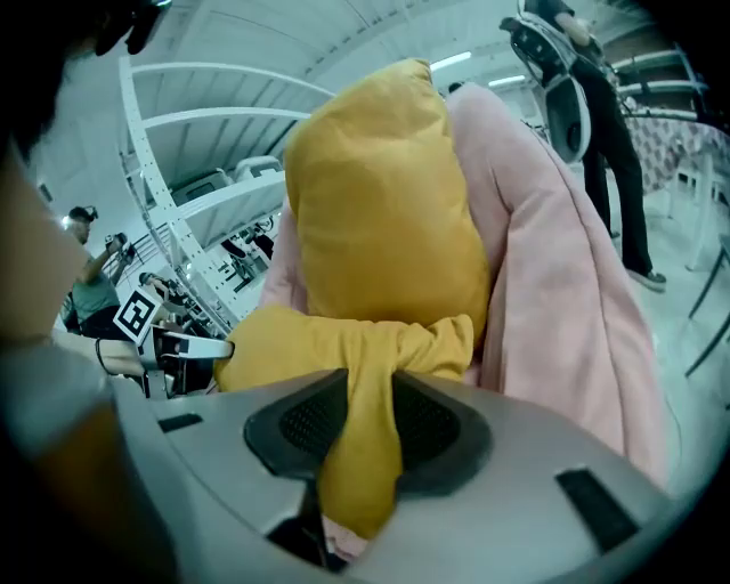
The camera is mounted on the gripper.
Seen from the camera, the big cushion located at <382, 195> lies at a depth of 200 millimetres.
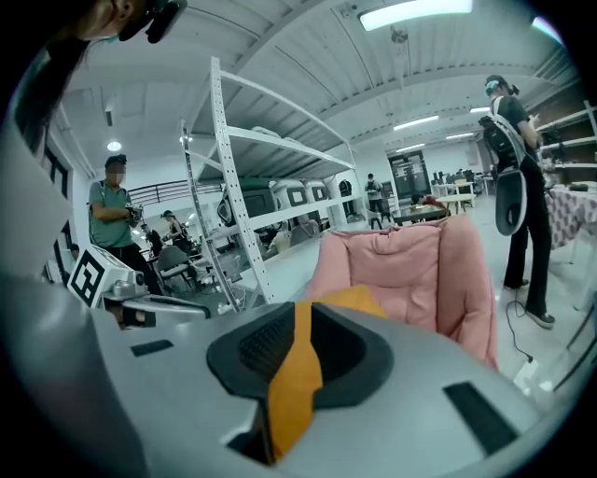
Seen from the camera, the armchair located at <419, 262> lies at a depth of 412 millimetres.
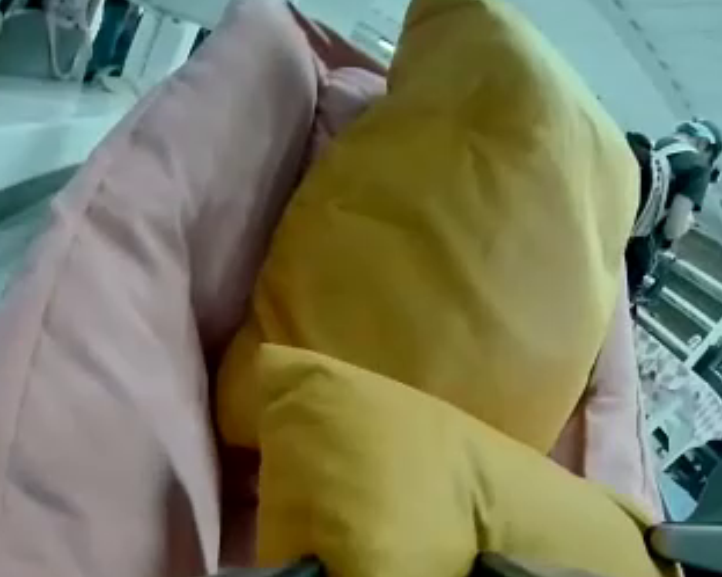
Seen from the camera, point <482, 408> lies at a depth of 271 millimetres.
